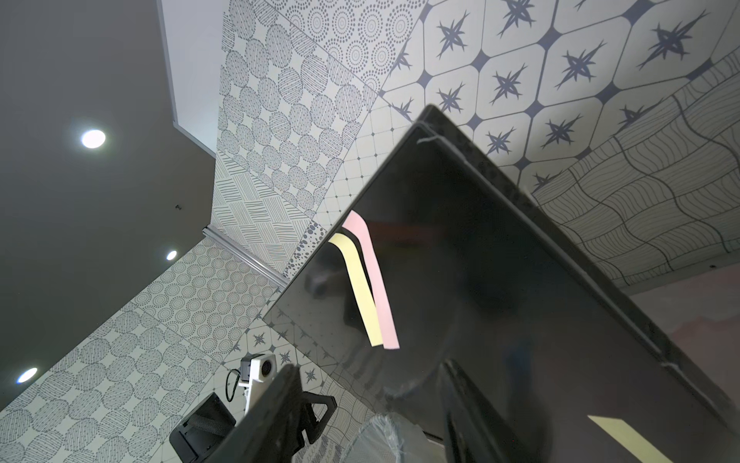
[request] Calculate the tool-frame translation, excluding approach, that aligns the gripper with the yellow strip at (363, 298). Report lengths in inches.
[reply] 0.1 inches left, 1.1 inches down.
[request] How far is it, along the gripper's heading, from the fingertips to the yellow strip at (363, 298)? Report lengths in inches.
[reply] 2.8 inches.
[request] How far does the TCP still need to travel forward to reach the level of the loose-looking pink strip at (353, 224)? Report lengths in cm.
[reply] 8.1 centimetres.
